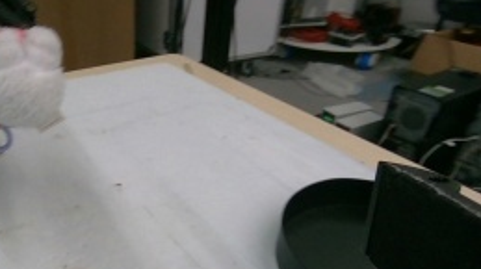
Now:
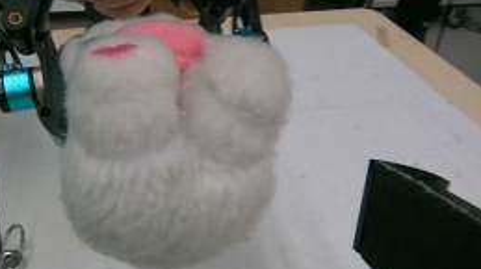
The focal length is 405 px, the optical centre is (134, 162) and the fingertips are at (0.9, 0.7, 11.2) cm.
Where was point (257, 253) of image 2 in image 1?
[127, 213]
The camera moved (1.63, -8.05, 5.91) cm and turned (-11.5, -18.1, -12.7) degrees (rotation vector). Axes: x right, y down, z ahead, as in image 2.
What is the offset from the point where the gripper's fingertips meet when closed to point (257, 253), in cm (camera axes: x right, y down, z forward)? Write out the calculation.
Match in image 1: (127, 213)
Lens distortion: small
Corrected for the turn = (127, 213) rotated by (11.5, 18.1, 12.7) degrees = (255, 144)
Parallax in y = 144 - 253 = -109 px
Pixels from centre = 144 - 162 = -18 px
Depth = (focal length * move down - pixels from centre * move ahead) / parallax = (405 * (-8.05) - (-18) * 5.91) / (-109) = (-3260.25 - (-106.38)) / (-109) = -3153.87 / (-109) = 28.9 cm
Right of the camera = (x - centre x) * depth / focal length = (257 - 134) * 28.9 / 405 = 8.8 cm
Down from the camera = (y - centre y) * depth / focal length = (253 - 162) * 28.9 / 405 = 6.5 cm
Offset = (right, down, depth) - fingertips = (8.8, 6.5, 28.9) - (0.9, 0.7, 11.2) = (7.9, 5.8, 17.7) cm
Would closing now pinch that exact spot? no
